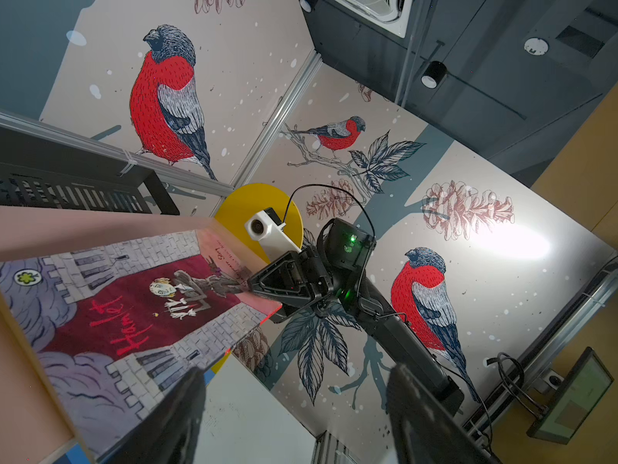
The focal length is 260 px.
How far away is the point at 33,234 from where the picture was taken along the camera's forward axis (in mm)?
211

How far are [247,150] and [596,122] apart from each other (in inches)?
63.71

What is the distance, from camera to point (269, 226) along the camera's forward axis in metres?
0.368

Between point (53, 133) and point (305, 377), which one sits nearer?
point (53, 133)

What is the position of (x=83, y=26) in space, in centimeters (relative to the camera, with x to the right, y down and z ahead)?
(-33.0, -28.0, 35.5)

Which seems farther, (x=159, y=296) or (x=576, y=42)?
(x=576, y=42)

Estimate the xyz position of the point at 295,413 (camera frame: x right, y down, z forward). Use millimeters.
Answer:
(-50, 584, 912)

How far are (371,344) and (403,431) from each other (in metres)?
0.825

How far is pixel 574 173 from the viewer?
3.856 ft

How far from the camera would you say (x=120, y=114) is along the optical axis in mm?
472

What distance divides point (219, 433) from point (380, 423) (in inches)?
19.94

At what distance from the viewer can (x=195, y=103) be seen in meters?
0.600

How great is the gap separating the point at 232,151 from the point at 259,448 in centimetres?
78.8

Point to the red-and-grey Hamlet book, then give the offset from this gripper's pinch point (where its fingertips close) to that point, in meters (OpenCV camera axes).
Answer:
[117, 321], offset (-0.142, 0.016, 0.099)

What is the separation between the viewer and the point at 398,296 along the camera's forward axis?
2.697ft

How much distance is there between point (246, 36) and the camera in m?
0.609

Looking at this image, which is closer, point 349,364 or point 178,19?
point 178,19

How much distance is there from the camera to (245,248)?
0.540 meters
